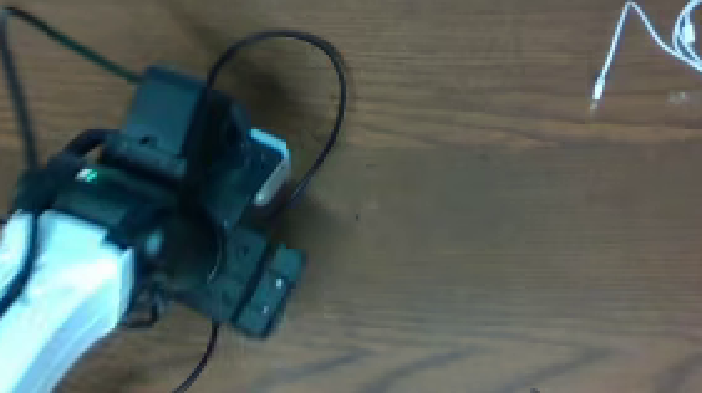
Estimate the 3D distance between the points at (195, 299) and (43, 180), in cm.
19.5
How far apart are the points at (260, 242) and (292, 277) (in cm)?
3.6
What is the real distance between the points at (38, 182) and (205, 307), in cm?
19.8
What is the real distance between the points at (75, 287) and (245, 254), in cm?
22.4
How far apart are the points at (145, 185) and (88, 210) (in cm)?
3.7
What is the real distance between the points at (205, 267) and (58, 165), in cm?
15.5
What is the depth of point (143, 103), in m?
0.65
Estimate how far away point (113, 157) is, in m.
0.65
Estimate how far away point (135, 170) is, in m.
0.64
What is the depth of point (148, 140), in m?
0.64
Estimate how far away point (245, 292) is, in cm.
74.2
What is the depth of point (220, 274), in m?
0.75
